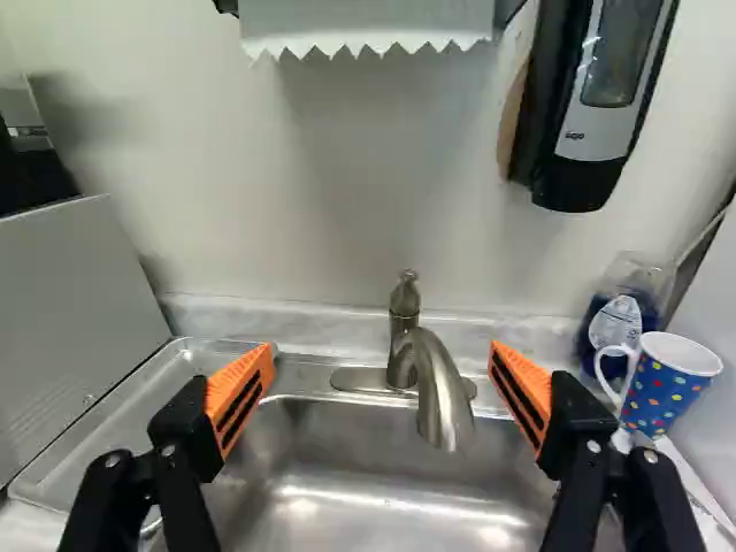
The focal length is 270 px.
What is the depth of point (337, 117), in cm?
39.8
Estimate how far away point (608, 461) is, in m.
0.101
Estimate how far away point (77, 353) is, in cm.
39.5
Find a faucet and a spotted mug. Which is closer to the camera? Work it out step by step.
Faucet: pixel (420, 359), depth ≈ 27.4 cm
Spotted mug: pixel (673, 368), depth ≈ 33.1 cm
Comparison: 27.4 < 33.1
Closer: faucet
